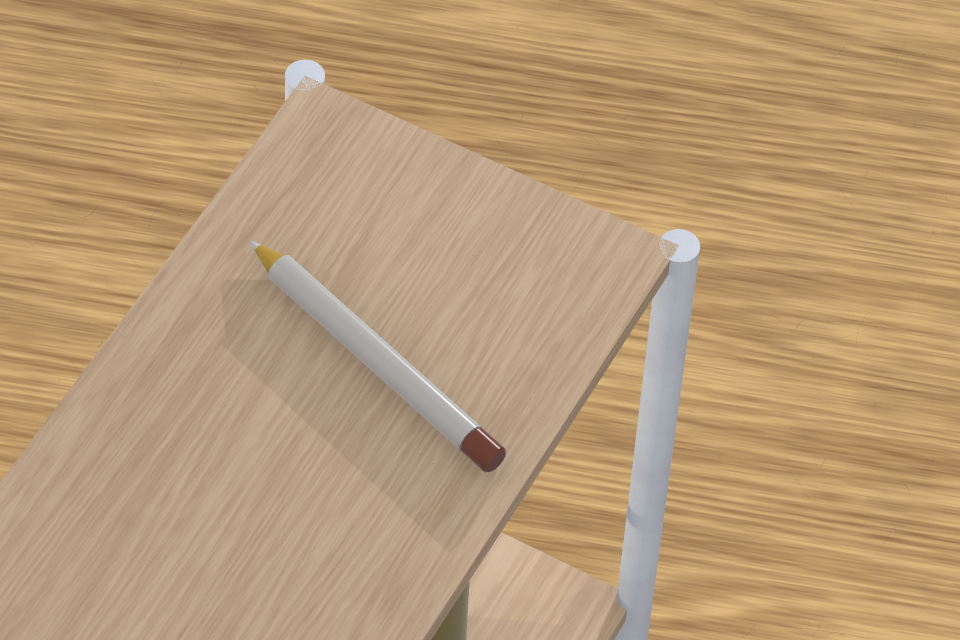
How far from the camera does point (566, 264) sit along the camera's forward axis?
160.9 centimetres

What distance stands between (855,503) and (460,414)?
5.315 ft

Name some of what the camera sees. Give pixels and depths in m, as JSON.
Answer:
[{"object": "marker", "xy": [382, 359], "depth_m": 1.563}]

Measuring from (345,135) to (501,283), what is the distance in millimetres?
102

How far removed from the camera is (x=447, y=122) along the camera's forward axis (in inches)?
131.84

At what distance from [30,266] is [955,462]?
796 millimetres

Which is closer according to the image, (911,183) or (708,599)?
(708,599)

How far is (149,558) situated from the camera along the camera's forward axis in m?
1.519

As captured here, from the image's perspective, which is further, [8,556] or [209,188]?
[209,188]

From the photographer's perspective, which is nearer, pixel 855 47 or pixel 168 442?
pixel 168 442

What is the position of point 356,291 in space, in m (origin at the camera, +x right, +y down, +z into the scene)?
(-0.052, -0.012, 1.598)

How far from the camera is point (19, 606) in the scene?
150.5 centimetres

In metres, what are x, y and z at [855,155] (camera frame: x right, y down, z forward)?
(0.328, -0.144, 3.342)

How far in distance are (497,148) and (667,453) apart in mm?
1614

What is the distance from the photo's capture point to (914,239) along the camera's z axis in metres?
3.292

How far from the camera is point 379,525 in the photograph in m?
1.532

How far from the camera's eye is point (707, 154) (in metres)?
3.338

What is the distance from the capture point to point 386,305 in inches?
62.76
